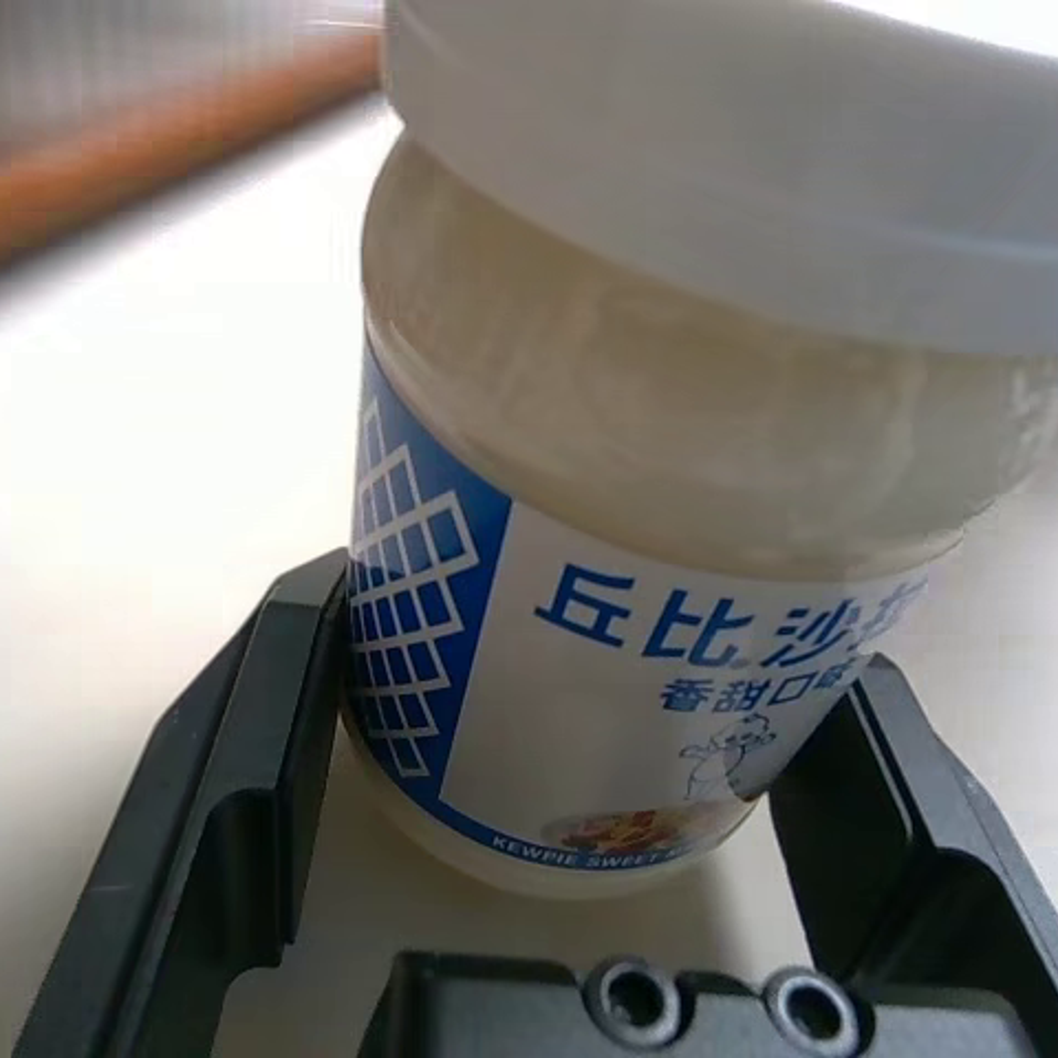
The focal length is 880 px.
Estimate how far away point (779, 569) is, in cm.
6.0
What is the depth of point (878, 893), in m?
0.076
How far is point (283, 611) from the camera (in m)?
0.085
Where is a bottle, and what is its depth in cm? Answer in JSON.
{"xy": [644, 512], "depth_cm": 5.8}
